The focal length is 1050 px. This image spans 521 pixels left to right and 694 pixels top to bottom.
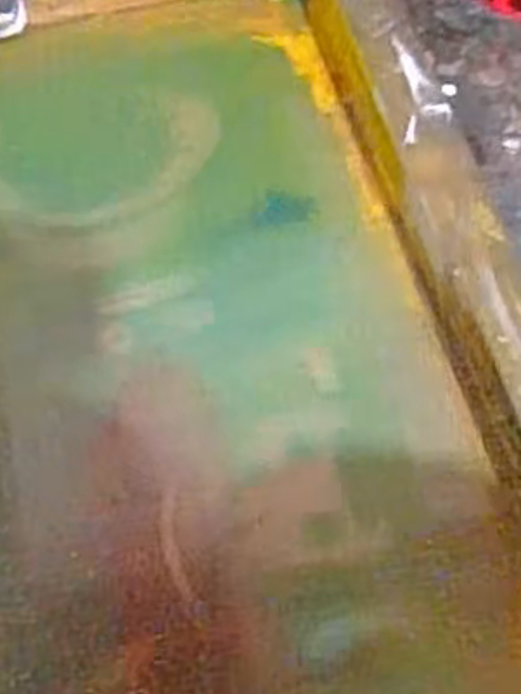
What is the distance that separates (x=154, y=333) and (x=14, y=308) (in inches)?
2.43

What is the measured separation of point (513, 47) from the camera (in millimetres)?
519

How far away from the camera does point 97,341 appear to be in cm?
45.3

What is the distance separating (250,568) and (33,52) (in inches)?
10.69

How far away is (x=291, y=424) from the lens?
0.432 metres

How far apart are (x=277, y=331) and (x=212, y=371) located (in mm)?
34

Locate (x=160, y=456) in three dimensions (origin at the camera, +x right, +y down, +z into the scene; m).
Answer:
(-0.041, 0.045, 0.427)

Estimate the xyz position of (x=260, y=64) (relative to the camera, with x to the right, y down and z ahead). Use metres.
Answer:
(0.000, -0.136, 0.514)

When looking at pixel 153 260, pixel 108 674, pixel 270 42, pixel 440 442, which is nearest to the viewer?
pixel 108 674

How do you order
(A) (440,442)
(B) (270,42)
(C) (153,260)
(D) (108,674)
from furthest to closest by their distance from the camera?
(B) (270,42), (C) (153,260), (A) (440,442), (D) (108,674)

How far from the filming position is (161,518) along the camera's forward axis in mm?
415

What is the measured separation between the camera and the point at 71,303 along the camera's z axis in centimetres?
46.0

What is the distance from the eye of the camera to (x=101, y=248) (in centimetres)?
47.3

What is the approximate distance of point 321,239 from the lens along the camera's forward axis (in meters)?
0.473

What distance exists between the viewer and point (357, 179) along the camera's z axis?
48.9cm

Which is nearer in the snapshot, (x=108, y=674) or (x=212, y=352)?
(x=108, y=674)

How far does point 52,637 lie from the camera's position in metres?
0.394

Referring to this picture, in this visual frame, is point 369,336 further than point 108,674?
Yes

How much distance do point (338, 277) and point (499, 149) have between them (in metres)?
0.104

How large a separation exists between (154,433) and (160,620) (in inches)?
3.06

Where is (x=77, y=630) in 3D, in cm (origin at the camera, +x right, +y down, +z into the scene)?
(-6.9, 10.7, 39.5)

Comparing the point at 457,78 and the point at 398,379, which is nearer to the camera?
the point at 398,379

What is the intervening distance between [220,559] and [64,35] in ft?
0.882
